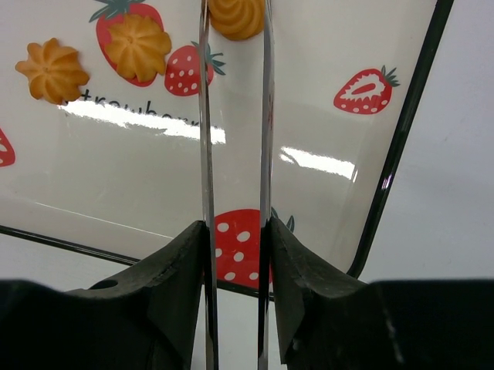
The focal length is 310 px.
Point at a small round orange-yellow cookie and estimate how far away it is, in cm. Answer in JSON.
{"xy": [52, 68], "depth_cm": 20.3}
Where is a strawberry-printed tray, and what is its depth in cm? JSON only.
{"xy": [100, 169], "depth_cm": 21.7}
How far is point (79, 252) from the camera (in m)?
0.215
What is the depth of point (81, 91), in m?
0.208
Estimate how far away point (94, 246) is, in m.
0.226
